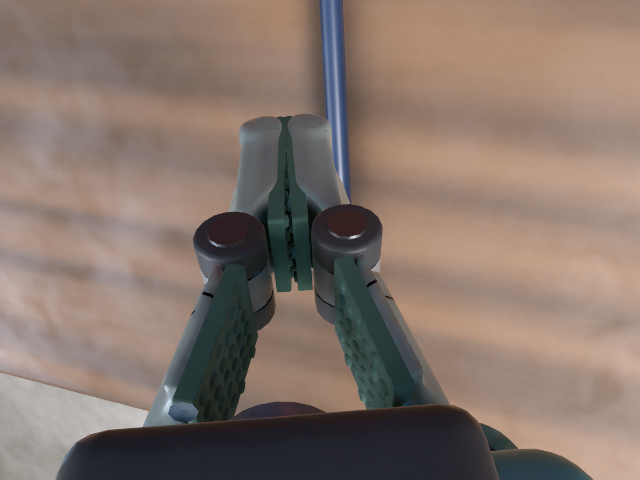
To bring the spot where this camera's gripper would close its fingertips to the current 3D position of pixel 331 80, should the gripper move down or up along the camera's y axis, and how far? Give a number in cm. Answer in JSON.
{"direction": "up", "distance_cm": 4.4}

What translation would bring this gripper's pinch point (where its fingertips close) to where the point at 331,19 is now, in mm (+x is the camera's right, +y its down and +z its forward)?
(13, -63, 43)

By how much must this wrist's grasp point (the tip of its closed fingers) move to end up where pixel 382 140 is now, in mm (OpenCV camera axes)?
(34, -24, 65)

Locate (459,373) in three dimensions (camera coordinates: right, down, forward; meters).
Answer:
(0.065, 0.062, 0.229)

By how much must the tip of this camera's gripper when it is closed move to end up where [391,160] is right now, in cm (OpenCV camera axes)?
(3.8, -1.6, 6.7)

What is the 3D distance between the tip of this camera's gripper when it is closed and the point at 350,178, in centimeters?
7.8

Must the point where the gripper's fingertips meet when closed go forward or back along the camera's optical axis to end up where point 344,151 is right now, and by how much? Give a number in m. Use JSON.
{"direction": "forward", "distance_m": 0.062}

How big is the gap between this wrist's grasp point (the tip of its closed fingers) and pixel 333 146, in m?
0.065

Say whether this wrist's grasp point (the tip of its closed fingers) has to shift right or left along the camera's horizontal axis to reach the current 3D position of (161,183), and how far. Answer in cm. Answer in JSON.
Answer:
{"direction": "left", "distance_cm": 6.8}

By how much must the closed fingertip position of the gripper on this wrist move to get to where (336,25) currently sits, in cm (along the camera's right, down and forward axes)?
(1.5, -6.2, 4.4)

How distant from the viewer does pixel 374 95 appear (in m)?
0.194

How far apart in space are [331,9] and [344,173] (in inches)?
2.38

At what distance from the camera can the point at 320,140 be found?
0.127m

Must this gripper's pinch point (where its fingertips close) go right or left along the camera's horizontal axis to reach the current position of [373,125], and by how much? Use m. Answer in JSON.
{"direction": "right", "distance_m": 0.030}

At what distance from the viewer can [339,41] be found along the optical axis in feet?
0.596

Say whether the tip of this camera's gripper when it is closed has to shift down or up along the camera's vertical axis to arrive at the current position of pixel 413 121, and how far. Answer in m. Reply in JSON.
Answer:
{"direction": "up", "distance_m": 0.030}

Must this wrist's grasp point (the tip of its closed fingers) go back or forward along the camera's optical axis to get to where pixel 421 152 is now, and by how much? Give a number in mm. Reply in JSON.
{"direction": "forward", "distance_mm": 62}

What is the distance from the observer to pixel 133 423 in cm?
166.7
